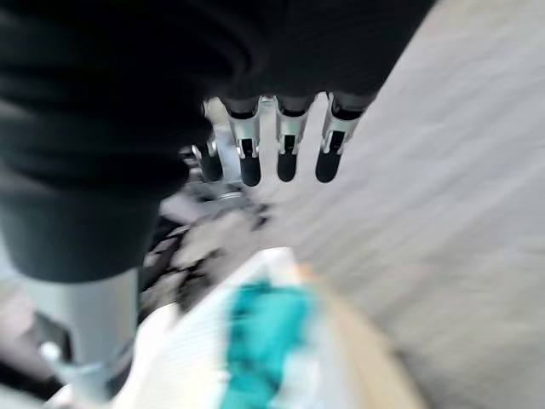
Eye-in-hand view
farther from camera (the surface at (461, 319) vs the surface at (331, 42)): the surface at (461, 319)
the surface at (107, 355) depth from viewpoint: 82 millimetres
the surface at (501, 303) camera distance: 515 millimetres
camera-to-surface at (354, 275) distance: 749 millimetres
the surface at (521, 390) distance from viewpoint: 433 millimetres
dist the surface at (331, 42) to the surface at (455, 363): 652 millimetres
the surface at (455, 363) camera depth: 513 millimetres
